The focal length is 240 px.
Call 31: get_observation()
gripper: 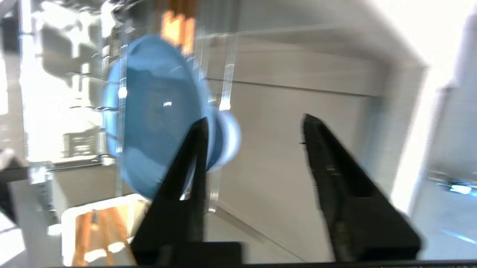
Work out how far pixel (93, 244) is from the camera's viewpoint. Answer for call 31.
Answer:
Roughly 0.327m from the viewpoint.
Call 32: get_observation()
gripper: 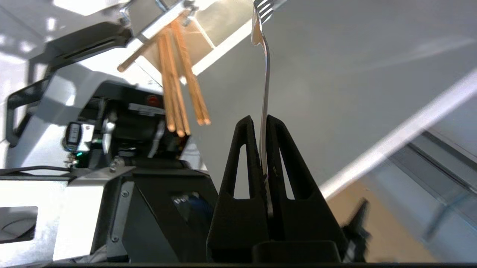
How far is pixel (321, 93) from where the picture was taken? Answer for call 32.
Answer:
That's 0.311m.
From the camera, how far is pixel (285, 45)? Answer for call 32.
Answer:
Somewhere near 0.356m.
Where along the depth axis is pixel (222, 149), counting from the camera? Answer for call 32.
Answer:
Roughly 0.345m.
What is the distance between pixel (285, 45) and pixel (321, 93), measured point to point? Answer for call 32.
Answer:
Approximately 0.098m.
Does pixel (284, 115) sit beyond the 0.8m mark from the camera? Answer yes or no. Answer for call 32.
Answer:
no
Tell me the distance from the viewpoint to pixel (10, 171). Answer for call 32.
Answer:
I'd say 0.354m.
